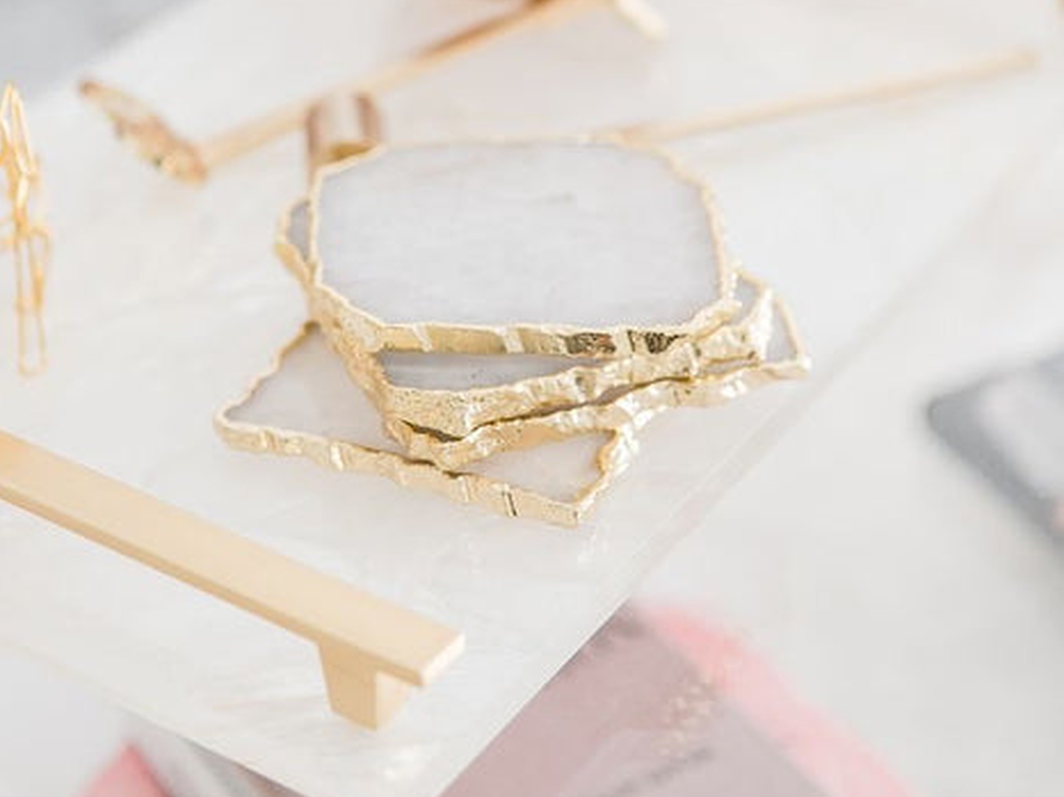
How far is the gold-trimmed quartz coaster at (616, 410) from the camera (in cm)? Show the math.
Opposite edges: (409, 459), (777, 300)
True span ≈ 9.6 cm
Span in the image = √((777 - 409)² + (459 - 300)²) = 401 px
Focal length ≈ 3920 px
Distance from the camera = focal length · true span / span in the image = 3920 · 9.6 / 401 = 93.8 cm
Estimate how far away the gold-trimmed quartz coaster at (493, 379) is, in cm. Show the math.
Opposite edges: (278, 251), (771, 339)
True span ≈ 12.0 cm
Span in the image = √((771 - 278)² + (339 - 251)²) = 501 px
Distance from the camera = focal length · true span / span in the image = 3920 · 12.0 / 501 = 93.9 cm
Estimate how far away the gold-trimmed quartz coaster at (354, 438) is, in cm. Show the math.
Opposite edges: (256, 380), (600, 493)
True span ≈ 8.7 cm
Span in the image = √((600 - 256)² + (493 - 380)²) = 362 px
Distance from the camera = focal length · true span / span in the image = 3920 · 8.7 / 362 = 94.2 cm
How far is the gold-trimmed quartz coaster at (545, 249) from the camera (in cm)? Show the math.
Opposite edges: (306, 252), (723, 252)
True span ≈ 10.3 cm
Span in the image = 723 - 306 = 417 px
Distance from the camera = focal length · true span / span in the image = 3920 · 10.3 / 417 = 96.8 cm
